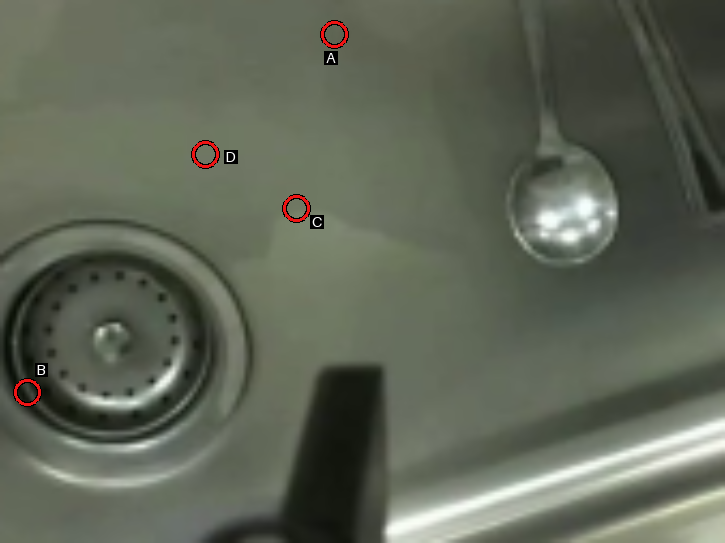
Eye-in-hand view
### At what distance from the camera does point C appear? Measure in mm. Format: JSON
{"value_mm": 548}

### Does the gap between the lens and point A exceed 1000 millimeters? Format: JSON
{"value": false}

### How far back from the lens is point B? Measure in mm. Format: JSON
{"value_mm": 571}

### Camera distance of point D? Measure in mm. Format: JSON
{"value_mm": 537}

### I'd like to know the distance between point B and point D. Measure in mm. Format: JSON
{"value_mm": 124}

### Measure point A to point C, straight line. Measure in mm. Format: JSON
{"value_mm": 71}

